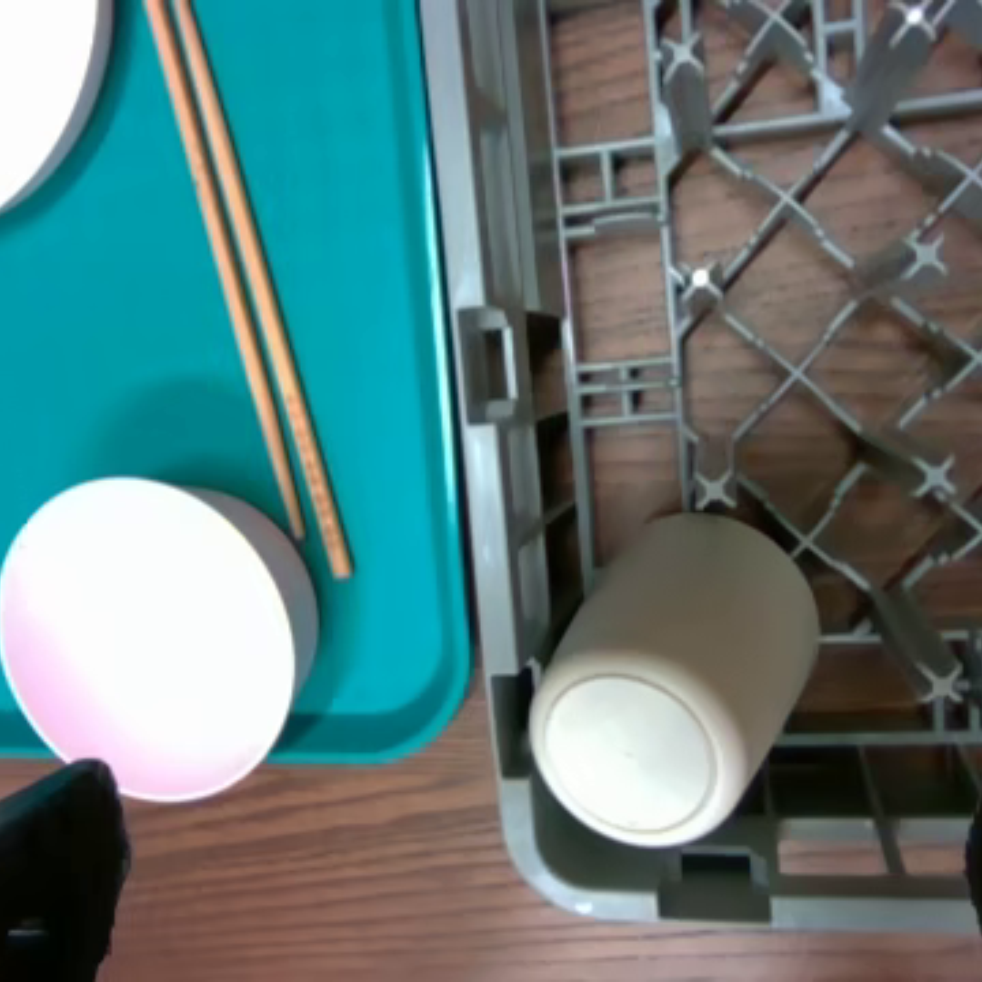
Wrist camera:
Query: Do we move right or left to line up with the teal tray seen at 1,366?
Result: left
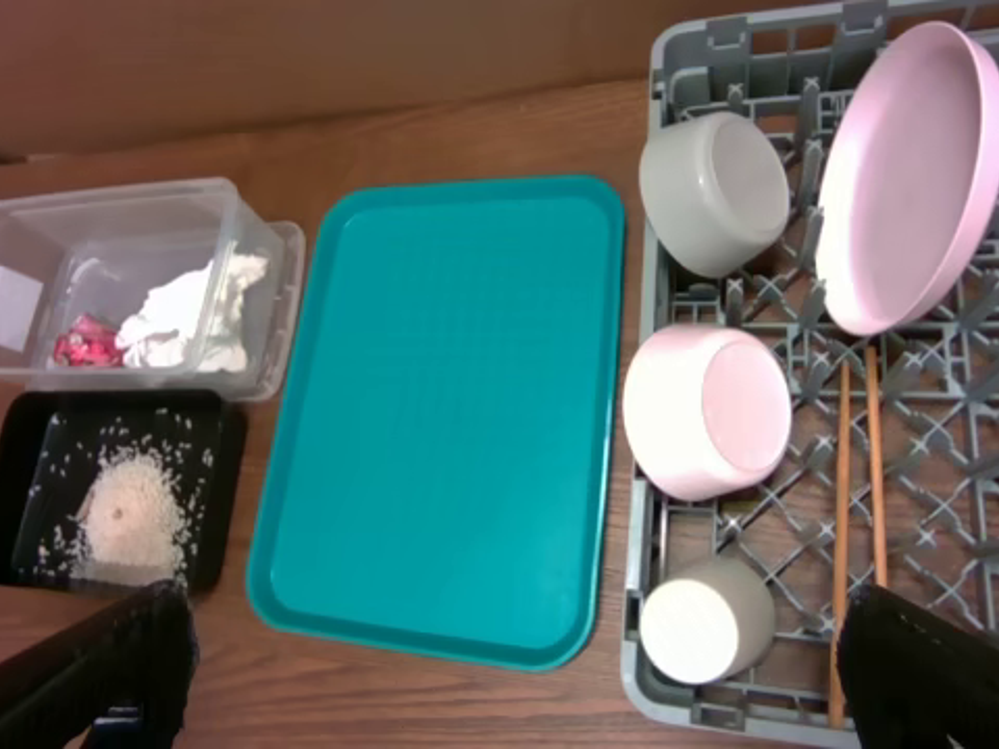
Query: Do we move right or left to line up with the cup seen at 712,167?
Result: right
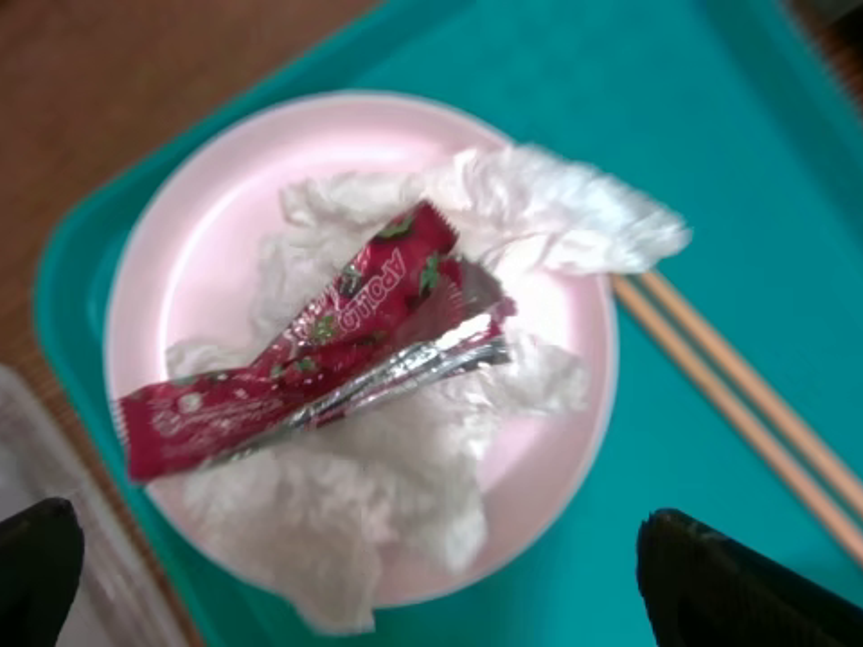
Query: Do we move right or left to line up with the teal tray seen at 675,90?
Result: right
